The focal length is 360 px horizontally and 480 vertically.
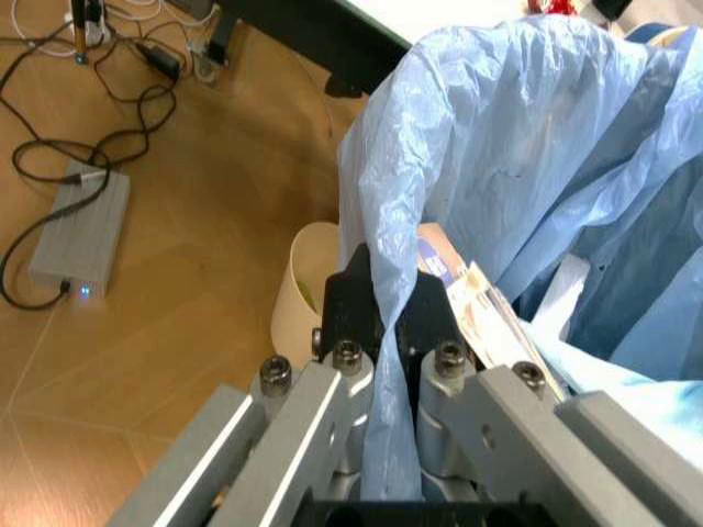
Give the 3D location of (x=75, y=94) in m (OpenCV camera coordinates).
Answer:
(-0.778, -0.366, 0.989)

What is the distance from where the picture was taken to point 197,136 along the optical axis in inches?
44.41

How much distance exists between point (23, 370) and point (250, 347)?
445 mm

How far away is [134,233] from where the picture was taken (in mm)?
900

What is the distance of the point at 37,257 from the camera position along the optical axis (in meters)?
0.74

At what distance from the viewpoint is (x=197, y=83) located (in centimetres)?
123.2

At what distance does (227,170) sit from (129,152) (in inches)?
10.70

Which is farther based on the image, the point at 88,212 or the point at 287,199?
the point at 287,199

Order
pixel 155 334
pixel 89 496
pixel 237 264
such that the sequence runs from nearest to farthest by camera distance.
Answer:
pixel 89 496 < pixel 155 334 < pixel 237 264

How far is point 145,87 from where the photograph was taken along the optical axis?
3.658 feet

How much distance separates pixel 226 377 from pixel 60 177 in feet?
1.83

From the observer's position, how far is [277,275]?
1.04 m

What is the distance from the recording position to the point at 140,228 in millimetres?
910

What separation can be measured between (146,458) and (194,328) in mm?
239

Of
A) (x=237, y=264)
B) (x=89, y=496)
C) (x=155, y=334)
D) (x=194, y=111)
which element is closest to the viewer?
(x=89, y=496)

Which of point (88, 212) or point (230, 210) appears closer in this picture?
point (88, 212)

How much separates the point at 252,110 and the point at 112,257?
2.209 ft

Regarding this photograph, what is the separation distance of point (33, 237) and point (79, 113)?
0.33 m

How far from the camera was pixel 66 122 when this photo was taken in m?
0.94

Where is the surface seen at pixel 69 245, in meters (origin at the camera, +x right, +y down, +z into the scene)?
(-0.621, -0.037, 0.775)

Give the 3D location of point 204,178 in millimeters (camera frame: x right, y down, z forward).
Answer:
(-442, -202, 1072)

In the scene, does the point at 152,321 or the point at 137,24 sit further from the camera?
the point at 137,24

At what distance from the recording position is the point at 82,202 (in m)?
0.82
